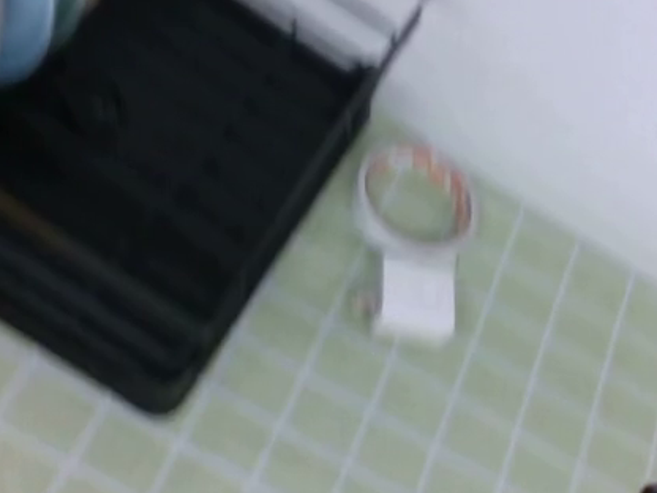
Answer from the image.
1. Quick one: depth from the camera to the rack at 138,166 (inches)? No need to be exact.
25 inches
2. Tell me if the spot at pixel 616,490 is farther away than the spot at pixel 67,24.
yes
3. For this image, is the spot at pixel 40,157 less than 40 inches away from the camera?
yes
